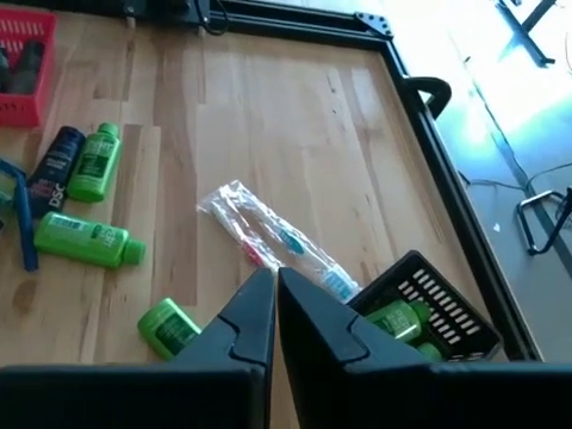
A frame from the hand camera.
the green bottle at pixel (97, 243) major axis length (centimeters): 10
the green bottle at pixel (97, 243) breadth (centimeters): 4
the green bottle at pixel (97, 243) camera range (centimeters): 35
